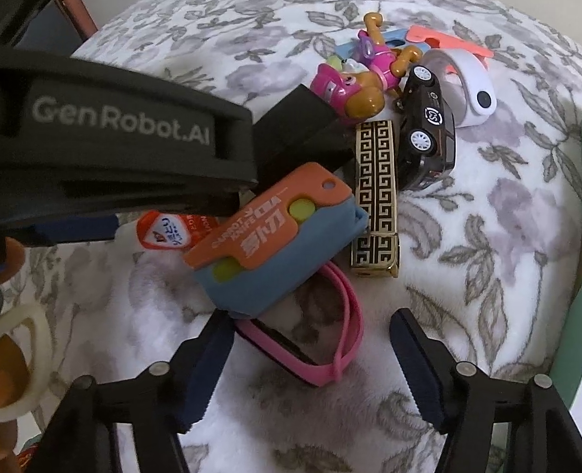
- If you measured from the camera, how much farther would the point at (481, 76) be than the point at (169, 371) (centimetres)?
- 3.4 centimetres
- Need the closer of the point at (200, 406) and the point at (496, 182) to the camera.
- The point at (200, 406)
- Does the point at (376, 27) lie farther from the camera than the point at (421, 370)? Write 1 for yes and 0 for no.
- 1
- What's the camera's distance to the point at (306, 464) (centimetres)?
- 9.9 centimetres
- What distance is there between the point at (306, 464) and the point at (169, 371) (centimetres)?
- 8.1 centimetres
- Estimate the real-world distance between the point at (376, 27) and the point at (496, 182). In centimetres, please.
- 11.8 centimetres
